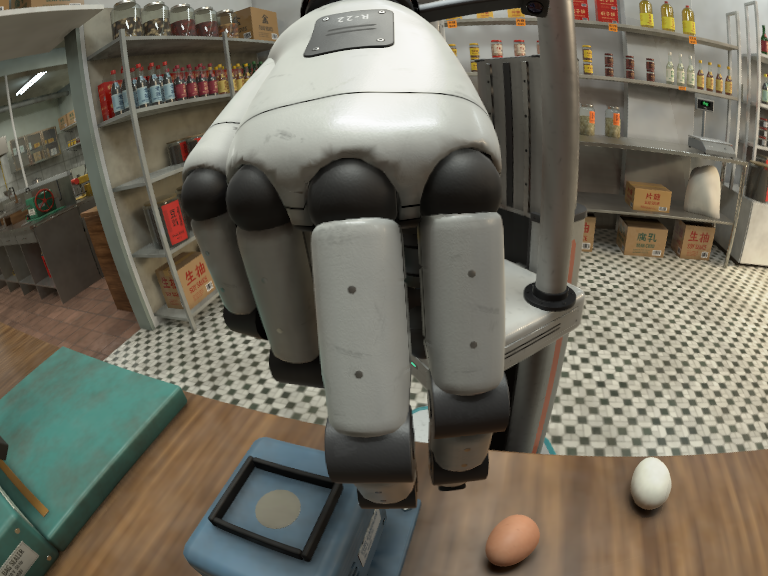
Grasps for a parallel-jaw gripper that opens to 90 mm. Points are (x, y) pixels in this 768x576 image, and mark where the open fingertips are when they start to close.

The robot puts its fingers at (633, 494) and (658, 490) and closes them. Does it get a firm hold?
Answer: No

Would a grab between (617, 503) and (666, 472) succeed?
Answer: Yes

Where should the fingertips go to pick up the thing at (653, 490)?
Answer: [[612, 501], [672, 475]]

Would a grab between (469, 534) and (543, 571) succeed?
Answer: No

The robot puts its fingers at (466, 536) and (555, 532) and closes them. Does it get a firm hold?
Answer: No

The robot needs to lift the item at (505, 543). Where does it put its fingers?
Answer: [[485, 521], [540, 568]]

